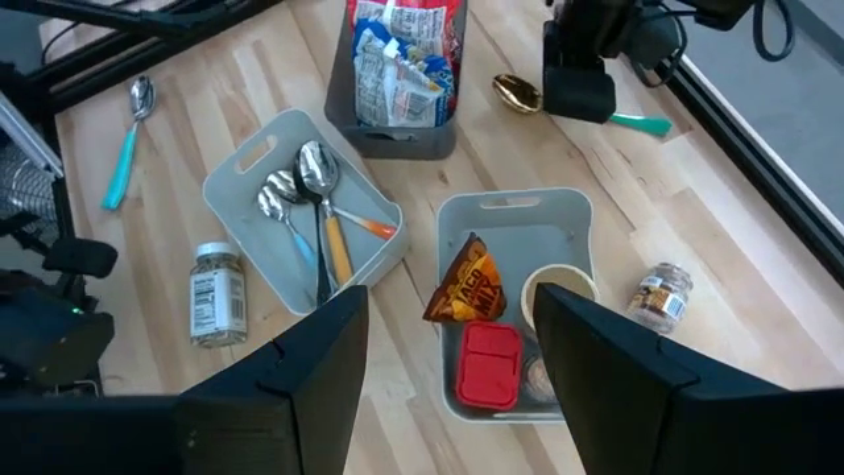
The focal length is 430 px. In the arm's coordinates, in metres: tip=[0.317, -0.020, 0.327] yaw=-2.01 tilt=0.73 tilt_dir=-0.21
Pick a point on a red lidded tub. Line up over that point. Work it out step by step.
Red lidded tub: at (487, 366)
Going straight down, the gripper lands at: (495, 364)
Offset right in the picture ≈ -0.007 m
Offset up in the picture ≈ -0.001 m
Picture right, in the arm's axes = (cos(yaw), sin(yaw)) = (cos(-2.01), sin(-2.01)) = (-0.425, -0.905)
Picture up, in the arm's axes = (-sin(yaw), cos(yaw)) = (0.905, -0.425)
Move = offset right * picture right + offset up * picture up = -0.007 * (-0.425, -0.905) + (-0.001) * (0.905, -0.425) = (0.002, 0.007) m
Target = tip + move = (0.317, -0.020) + (0.002, 0.007) = (0.319, -0.013) m
Length of the move = sqrt(0.002^2 + 0.007^2) = 0.007 m
Already lined up (within 0.02 m)? 0.007 < 0.02, so yes
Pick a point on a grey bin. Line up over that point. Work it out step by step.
Grey bin: at (508, 217)
Going straight down, the gripper lands at: (495, 364)
Offset right in the picture ≈ 0.019 m
Offset up in the picture ≈ 0.147 m
Picture right, in the arm's axes = (cos(yaw), sin(yaw)) = (cos(-2.01), sin(-2.01)) = (-0.425, -0.905)
Picture up, in the arm's axes = (-sin(yaw), cos(yaw)) = (0.905, -0.425)
Move = offset right * picture right + offset up * picture up = 0.019 * (-0.425, -0.905) + 0.147 * (0.905, -0.425) = (0.125, -0.080) m
Target = tip + move = (0.317, -0.020) + (0.125, -0.080) = (0.442, -0.100) m
Length of the move = sqrt(0.125^2 + (-0.080)^2) = 0.148 m
Already lined up (within 0.02 m)? 0.148 >= 0.02, so no
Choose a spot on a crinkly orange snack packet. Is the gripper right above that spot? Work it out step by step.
Crinkly orange snack packet: at (464, 285)
Going straight down, the gripper lands at: (495, 364)
Offset right in the picture ≈ -0.023 m
Offset up in the picture ≈ 0.067 m
Picture right, in the arm's axes = (cos(yaw), sin(yaw)) = (cos(-2.01), sin(-2.01)) = (-0.425, -0.905)
Picture up, in the arm's axes = (-sin(yaw), cos(yaw)) = (0.905, -0.425)
Move = offset right * picture right + offset up * picture up = -0.023 * (-0.425, -0.905) + 0.067 * (0.905, -0.425) = (0.070, -0.008) m
Target = tip + move = (0.317, -0.020) + (0.070, -0.008) = (0.387, -0.028) m
Length of the move = sqrt(0.070^2 + (-0.008)^2) = 0.070 m
Lined up (within 0.02 m)? 0.070 >= 0.02, so no
